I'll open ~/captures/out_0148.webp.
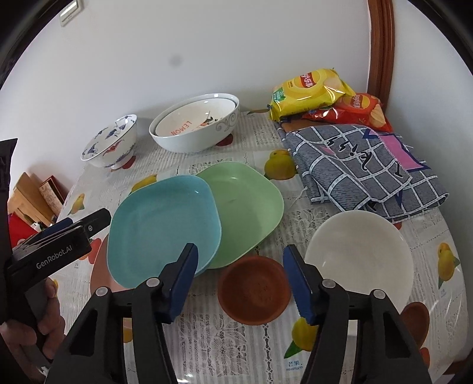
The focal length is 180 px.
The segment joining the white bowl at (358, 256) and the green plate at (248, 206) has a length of 0.158 meters.
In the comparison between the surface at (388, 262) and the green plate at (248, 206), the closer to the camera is the surface at (388, 262).
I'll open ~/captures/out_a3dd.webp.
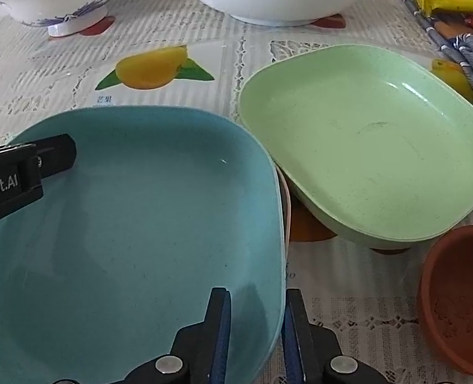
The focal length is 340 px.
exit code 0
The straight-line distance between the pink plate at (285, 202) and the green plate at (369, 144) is 0.098 meters.
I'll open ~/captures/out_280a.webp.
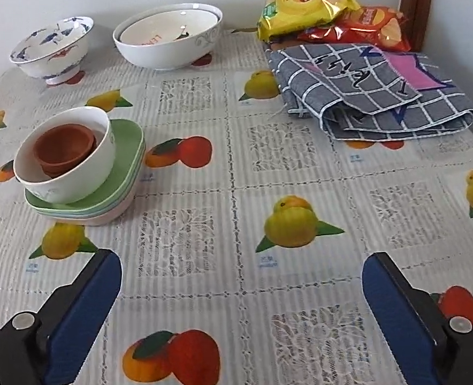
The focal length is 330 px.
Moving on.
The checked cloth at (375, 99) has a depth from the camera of 0.397 meters.
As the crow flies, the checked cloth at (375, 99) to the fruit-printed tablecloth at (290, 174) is 0.164 meters.
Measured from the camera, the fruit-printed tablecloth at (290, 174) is 0.364 meters away.
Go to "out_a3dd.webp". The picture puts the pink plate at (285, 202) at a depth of 0.135 meters.
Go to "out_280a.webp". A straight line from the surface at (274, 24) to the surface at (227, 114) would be 0.211 meters long.
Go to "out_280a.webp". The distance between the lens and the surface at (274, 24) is 0.510 meters.
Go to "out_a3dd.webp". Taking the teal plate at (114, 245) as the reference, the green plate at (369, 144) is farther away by 0.052 meters.
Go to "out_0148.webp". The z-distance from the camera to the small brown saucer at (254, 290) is 0.179 meters.
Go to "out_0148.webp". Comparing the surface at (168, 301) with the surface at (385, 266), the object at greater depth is the surface at (385, 266).
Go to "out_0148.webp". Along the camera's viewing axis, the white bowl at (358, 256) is 0.168 meters out.
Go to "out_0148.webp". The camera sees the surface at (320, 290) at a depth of 0.069 meters.
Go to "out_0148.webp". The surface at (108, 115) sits 0.389 meters from the camera.
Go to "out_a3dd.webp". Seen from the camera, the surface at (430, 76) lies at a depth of 0.199 meters.
